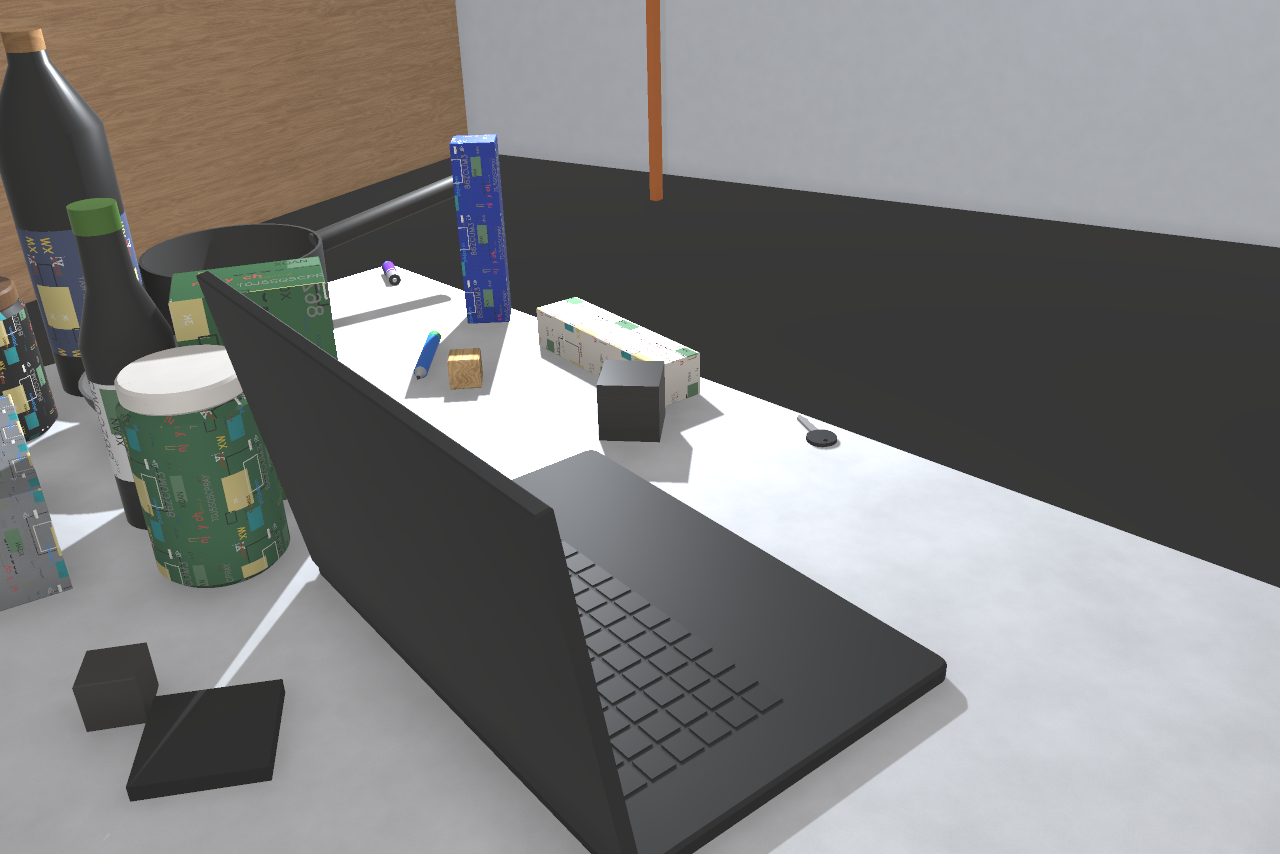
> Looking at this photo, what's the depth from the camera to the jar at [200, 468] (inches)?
About 26.8 in
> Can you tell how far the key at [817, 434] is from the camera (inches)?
About 35.0 in
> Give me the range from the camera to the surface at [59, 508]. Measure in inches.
About 32.3 in
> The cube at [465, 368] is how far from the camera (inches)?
About 38.7 in
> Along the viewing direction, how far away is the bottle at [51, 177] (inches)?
About 35.7 in
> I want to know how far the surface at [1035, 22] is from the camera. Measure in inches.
About 144.8 in
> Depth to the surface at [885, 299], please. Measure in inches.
About 128.1 in
